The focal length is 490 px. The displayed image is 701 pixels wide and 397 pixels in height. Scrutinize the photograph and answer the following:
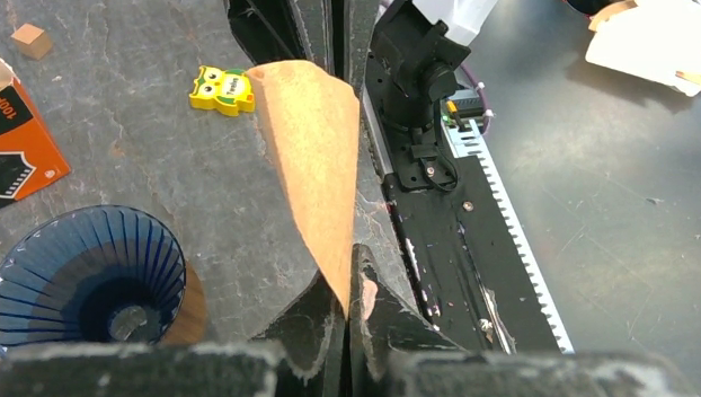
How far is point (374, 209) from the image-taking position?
513 millimetres

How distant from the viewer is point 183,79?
0.567 meters

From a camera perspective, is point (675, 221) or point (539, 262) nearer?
point (539, 262)

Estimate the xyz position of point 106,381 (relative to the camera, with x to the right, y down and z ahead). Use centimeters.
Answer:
(-1.6, 1.2, 3.2)

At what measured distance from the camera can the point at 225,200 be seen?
1.633 feet

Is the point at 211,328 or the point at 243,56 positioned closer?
the point at 211,328

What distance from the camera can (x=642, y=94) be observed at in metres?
0.640

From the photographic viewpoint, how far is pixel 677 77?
630 millimetres

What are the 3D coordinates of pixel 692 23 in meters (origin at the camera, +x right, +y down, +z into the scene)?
(0.480, -0.246, 0.671)

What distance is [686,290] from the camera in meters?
0.504

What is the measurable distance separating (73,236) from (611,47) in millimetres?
649

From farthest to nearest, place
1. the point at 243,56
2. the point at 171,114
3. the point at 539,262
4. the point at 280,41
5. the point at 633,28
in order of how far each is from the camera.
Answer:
1. the point at 633,28
2. the point at 243,56
3. the point at 171,114
4. the point at 539,262
5. the point at 280,41

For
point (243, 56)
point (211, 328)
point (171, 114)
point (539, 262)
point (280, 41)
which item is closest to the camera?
point (280, 41)

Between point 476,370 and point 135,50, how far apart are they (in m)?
0.637

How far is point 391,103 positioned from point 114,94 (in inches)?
12.21

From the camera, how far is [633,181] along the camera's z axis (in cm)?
56.7

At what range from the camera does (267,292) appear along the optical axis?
456mm

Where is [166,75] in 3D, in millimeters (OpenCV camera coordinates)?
(-215, -144, 568)

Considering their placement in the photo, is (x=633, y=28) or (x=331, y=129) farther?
(x=633, y=28)

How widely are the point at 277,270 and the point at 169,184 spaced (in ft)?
0.477

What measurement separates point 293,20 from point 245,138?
1.231ft

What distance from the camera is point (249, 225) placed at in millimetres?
488

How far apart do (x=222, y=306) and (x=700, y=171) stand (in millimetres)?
576
